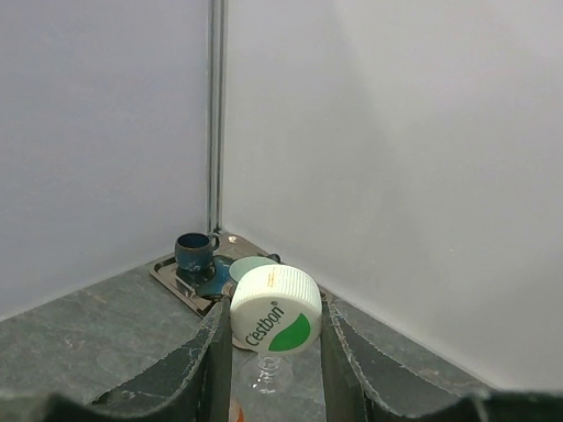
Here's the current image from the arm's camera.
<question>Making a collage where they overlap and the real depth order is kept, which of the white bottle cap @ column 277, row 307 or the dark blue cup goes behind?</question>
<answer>the dark blue cup</answer>
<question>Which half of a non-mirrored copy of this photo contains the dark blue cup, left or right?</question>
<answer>left</answer>
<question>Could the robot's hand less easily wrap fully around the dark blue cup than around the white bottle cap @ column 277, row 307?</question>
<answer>yes</answer>
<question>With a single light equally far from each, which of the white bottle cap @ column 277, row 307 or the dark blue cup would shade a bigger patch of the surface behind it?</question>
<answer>the dark blue cup</answer>
